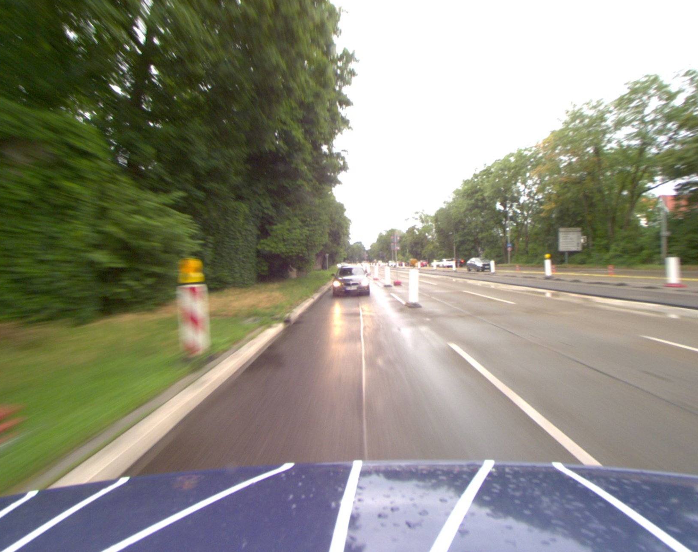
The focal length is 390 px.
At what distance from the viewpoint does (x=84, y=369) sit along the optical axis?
19.8 ft

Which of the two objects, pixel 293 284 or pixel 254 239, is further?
pixel 293 284

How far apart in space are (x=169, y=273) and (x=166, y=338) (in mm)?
3123

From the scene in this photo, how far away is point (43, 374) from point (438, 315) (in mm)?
8944

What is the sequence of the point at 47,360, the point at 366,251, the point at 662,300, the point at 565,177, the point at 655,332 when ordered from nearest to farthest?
1. the point at 47,360
2. the point at 655,332
3. the point at 662,300
4. the point at 565,177
5. the point at 366,251

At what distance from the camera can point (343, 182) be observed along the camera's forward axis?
23.6m

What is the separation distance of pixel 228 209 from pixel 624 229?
39599 mm

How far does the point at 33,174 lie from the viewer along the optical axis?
27.1ft

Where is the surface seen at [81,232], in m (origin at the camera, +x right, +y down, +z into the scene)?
(-5.88, -0.96, 8.72)

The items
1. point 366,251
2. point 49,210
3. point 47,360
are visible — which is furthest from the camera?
point 366,251

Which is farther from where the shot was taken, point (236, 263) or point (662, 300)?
point (236, 263)

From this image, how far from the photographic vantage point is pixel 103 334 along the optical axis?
8.29 metres

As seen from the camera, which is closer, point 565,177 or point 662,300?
point 662,300

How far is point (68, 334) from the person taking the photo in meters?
8.46

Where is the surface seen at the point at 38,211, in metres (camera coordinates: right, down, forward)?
(-6.52, -1.37, 8.32)

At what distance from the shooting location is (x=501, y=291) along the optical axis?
17762 millimetres

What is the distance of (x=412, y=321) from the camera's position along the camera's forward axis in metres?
10.4

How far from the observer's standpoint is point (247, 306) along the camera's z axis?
12989 mm

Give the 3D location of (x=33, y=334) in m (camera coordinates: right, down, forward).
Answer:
(-6.46, 1.19, 8.19)

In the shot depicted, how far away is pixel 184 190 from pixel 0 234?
602 centimetres

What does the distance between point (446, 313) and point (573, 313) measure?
3457 mm

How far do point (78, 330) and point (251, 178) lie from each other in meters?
15.3

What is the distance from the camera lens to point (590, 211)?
40802 millimetres
